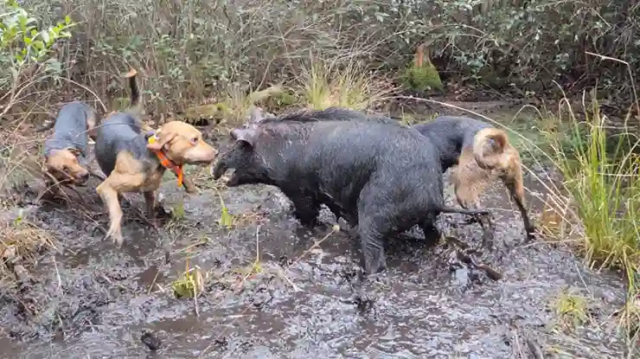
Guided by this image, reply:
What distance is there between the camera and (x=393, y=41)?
31.4 feet

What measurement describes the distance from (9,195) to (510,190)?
398 cm

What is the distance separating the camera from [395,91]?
914 centimetres

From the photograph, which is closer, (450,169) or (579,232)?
(579,232)

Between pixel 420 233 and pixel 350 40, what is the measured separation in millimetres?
4582

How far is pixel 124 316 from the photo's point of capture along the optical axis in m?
4.44

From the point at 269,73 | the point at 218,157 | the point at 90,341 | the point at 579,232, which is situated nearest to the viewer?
the point at 90,341

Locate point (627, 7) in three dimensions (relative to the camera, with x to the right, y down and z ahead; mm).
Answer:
(3399, -1903, 7969)

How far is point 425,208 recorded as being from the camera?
4.71 m

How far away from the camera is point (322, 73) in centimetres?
845

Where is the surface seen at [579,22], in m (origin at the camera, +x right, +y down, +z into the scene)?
(3.04, -1.84, 8.47)

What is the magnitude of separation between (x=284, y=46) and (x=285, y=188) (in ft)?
12.3

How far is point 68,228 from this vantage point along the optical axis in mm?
5730

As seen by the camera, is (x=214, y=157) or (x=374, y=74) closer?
(x=214, y=157)

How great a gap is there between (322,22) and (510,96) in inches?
105

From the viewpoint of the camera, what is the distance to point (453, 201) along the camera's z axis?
238 inches

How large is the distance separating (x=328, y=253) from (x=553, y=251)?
158cm

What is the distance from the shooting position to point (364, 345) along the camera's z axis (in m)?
4.07

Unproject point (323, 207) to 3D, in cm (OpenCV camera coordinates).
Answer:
(3, 23, 609)

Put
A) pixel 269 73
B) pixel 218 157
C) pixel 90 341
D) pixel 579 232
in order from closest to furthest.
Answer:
1. pixel 90 341
2. pixel 579 232
3. pixel 218 157
4. pixel 269 73

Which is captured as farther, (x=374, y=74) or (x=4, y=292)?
(x=374, y=74)

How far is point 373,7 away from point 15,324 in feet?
20.8

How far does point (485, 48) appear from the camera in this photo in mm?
9102
